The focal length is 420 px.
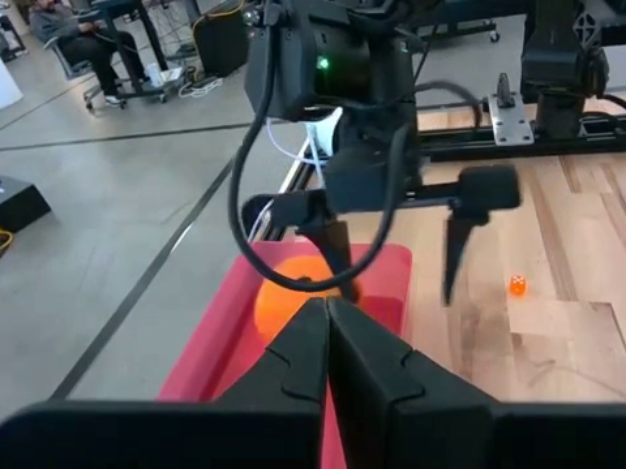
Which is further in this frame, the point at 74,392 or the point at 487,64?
the point at 487,64

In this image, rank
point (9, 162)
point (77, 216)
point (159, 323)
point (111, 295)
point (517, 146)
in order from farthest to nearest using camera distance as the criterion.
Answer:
point (9, 162), point (77, 216), point (111, 295), point (159, 323), point (517, 146)

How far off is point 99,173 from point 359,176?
3303 mm

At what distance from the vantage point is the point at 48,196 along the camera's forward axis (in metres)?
3.00

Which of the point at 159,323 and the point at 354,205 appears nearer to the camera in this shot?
the point at 354,205

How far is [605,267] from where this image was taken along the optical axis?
0.44 metres

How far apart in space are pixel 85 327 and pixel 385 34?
192.8cm

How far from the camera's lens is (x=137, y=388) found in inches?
58.73

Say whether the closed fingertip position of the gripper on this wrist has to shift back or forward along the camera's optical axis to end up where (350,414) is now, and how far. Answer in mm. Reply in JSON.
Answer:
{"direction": "back", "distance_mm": 29}

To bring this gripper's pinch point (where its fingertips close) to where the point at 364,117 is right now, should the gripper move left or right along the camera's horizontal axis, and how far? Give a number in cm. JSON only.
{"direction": "right", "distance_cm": 3.3}

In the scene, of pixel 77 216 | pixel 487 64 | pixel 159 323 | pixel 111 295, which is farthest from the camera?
pixel 487 64

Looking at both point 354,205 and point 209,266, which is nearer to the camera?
point 354,205

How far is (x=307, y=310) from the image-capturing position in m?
0.10

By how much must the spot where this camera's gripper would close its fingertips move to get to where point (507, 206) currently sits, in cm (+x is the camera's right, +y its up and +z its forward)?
(12.5, 3.9, 17.6)

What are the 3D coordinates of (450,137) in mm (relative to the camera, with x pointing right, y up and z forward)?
(214, 152, 675)

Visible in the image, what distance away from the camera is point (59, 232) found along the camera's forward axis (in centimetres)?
253.5

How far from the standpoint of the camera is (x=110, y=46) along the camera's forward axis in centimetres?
397.6

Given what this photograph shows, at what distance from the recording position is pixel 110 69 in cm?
408.7

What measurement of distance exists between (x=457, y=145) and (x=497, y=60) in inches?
120.56

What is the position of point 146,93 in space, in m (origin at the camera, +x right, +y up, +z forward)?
(-1.643, 1.395, 4.075)

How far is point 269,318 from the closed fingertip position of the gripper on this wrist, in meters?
0.29

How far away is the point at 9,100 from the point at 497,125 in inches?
233.11

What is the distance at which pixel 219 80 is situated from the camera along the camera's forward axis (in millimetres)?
4269

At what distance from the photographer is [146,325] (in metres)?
1.75

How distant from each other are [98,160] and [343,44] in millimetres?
3543

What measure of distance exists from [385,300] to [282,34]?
0.27m

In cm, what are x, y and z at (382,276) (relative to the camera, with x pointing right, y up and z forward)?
(7.0, -4.3, 43.3)
